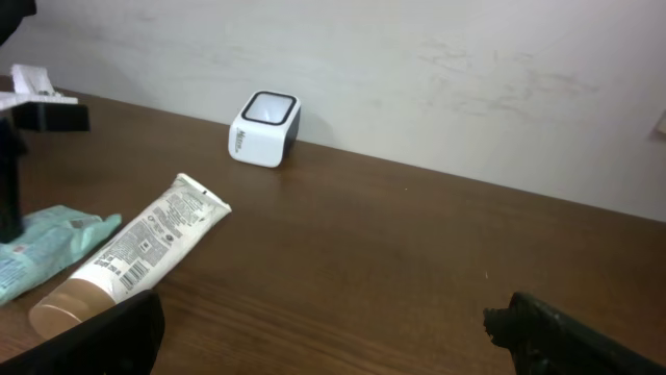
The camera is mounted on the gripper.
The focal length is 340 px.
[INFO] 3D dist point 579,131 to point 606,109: 4.4 cm
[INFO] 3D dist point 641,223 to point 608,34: 30.4 cm
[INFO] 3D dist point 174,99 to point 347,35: 37.8 cm
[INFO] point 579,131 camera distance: 52.1 cm
